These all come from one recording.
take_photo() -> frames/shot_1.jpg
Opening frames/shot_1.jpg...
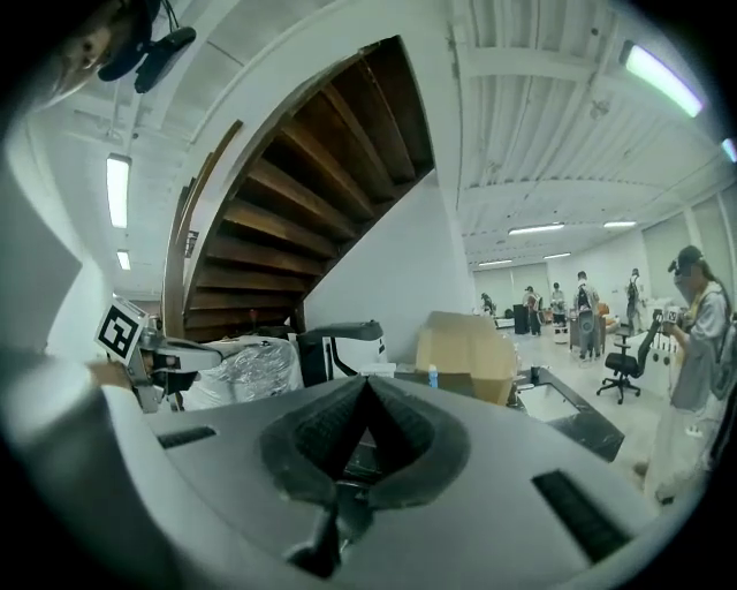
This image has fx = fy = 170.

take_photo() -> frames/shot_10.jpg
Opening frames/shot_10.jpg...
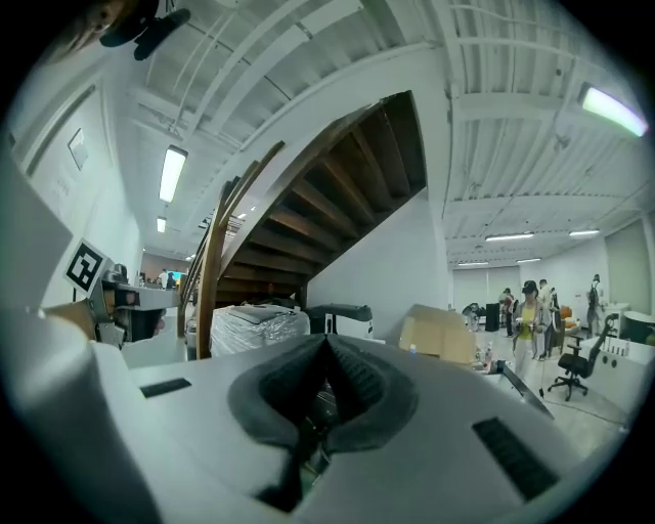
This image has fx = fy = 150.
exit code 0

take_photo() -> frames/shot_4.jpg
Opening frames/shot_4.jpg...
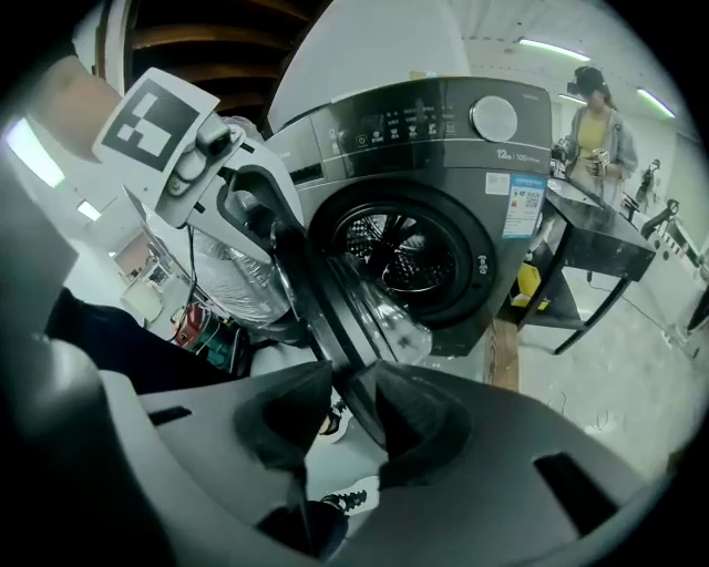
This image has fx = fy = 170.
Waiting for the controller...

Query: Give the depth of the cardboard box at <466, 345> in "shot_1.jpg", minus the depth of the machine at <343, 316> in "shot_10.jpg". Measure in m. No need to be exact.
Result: -0.5 metres
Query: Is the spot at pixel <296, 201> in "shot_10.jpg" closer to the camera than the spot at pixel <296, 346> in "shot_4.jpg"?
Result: no
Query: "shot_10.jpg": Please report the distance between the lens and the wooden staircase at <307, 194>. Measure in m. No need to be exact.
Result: ~1.1 metres
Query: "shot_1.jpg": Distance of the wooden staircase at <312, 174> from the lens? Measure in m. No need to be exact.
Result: ~0.9 metres
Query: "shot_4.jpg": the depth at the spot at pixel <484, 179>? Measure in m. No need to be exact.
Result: ~0.2 metres
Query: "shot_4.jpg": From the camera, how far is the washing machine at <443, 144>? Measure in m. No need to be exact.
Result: ~0.2 metres
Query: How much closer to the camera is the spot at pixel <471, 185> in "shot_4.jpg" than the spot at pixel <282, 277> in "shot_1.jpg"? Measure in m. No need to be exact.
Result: 1.4 metres
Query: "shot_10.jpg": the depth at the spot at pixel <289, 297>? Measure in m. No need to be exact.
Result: ~2.3 metres
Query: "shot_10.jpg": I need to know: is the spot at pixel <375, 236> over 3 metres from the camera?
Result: no
